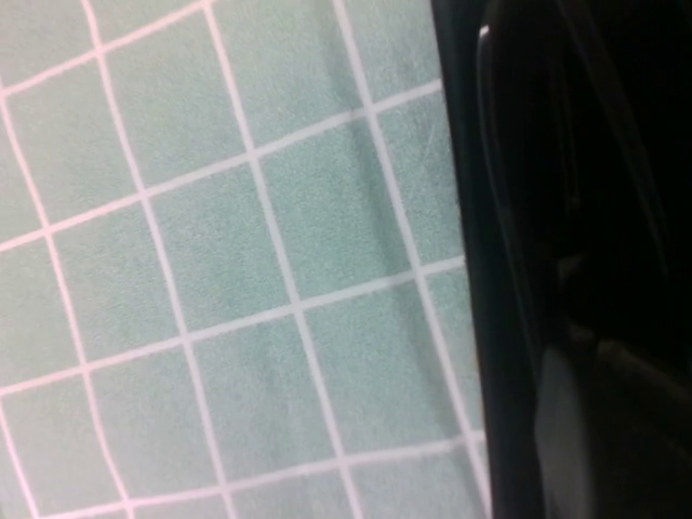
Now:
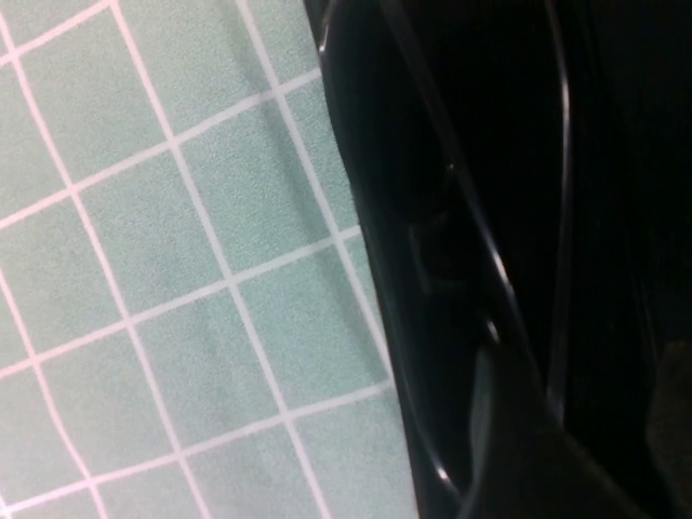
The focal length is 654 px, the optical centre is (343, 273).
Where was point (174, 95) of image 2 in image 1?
[260, 106]
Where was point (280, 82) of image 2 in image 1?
[374, 101]
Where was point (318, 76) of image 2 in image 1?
[419, 95]
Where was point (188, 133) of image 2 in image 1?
[270, 147]
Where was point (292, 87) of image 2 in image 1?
[386, 106]
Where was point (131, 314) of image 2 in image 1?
[189, 330]
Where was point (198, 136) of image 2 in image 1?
[280, 151]
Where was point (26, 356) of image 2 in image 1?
[77, 363]
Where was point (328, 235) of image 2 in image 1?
[408, 268]
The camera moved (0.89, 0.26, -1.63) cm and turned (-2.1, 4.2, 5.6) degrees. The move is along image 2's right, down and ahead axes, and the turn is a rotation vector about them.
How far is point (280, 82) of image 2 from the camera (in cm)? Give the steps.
Match in image 1: (374, 101)
Lens distortion: small
Without the rotation = (374, 101) rotated by (2.1, -4.2, -5.6) degrees = (308, 75)
Parallax in x = 308 − 280 = 28 px
Pixels from centre = 308 − 343 = -35 px
Depth = (focal length × move right − pixels from centre × move ahead) / parallax = (654 × 0.89 − (-35) × (-1.63)) / 28 = (582.06 − 57.05) / 28 = 525.01 / 28 = 18.8 cm
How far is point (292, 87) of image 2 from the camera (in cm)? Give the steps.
Match in image 1: (386, 106)
Lens distortion: small
Without the rotation = (386, 106) rotated by (2.1, -4.2, -5.6) degrees = (320, 79)
Parallax in x = 320 − 292 = 28 px
Pixels from centre = 320 − 343 = -23 px
Depth = (focal length × move right − pixels from centre × move ahead) / parallax = (654 × 0.89 − (-23) × (-1.63)) / 28 = (582.06 − 37.49) / 28 = 544.57 / 28 = 19.4 cm
